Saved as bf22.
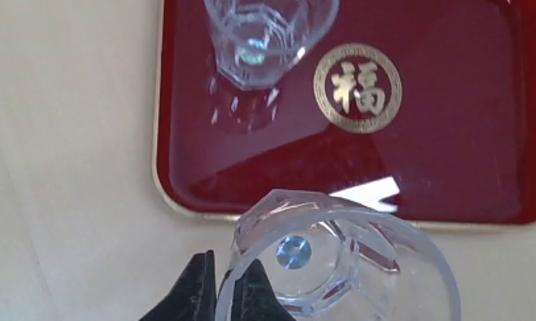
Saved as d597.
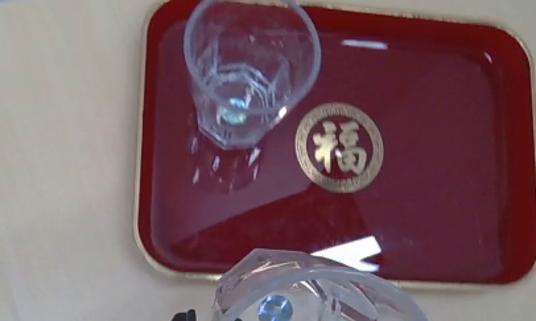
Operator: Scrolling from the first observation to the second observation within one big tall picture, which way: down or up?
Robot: up
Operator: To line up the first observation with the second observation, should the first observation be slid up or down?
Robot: down
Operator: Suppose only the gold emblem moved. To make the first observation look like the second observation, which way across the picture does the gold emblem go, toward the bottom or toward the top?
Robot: toward the bottom
